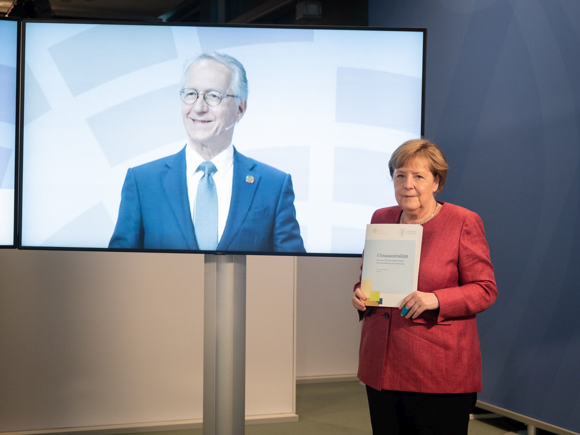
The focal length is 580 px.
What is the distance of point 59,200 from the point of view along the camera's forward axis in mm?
2458

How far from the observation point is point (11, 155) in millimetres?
2507

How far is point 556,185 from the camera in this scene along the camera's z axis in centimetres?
353

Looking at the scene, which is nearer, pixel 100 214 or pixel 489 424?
pixel 100 214

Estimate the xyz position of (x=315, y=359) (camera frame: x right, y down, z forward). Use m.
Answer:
(0.24, 1.33, 5.39)

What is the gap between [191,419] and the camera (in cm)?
393

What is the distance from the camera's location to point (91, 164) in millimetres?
2463

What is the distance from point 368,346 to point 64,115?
1.59m

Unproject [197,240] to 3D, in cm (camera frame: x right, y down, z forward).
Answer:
(-39, 10, 241)

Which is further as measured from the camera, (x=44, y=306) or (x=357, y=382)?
(x=357, y=382)

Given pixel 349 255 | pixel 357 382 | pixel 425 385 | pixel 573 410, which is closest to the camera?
pixel 425 385

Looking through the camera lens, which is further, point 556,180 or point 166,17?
point 166,17

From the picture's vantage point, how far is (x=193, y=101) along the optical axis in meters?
2.45

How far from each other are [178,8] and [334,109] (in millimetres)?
3768

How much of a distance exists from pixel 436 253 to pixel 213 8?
4.48 m

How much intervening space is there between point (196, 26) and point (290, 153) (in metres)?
0.66

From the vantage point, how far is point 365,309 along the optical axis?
75.1 inches

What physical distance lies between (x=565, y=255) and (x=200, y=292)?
2.35 meters

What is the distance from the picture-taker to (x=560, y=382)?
343 centimetres

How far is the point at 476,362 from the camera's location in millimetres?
1812

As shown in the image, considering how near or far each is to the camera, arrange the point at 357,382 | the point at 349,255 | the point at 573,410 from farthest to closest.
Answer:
the point at 357,382
the point at 573,410
the point at 349,255

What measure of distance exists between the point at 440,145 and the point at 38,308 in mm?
3177

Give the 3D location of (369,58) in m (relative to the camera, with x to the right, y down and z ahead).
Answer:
(0.34, -0.68, 2.47)
